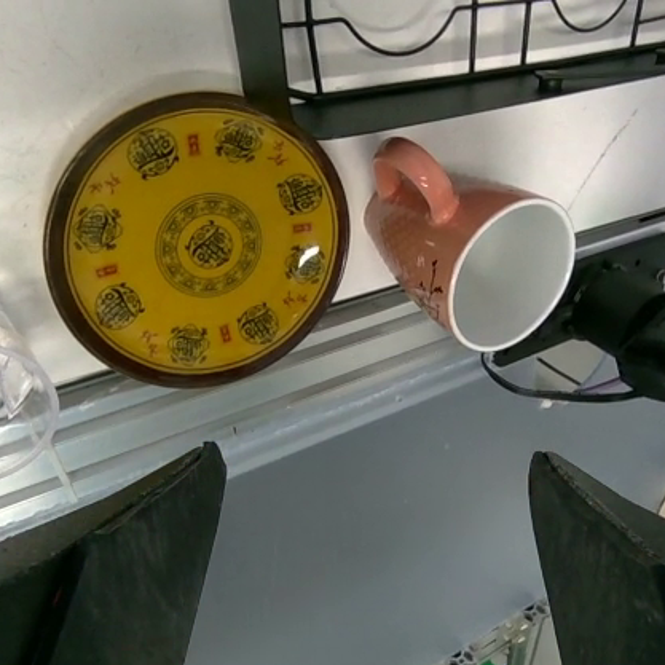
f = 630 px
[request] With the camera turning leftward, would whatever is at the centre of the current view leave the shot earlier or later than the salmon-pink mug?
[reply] later
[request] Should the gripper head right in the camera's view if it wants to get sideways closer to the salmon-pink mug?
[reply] yes
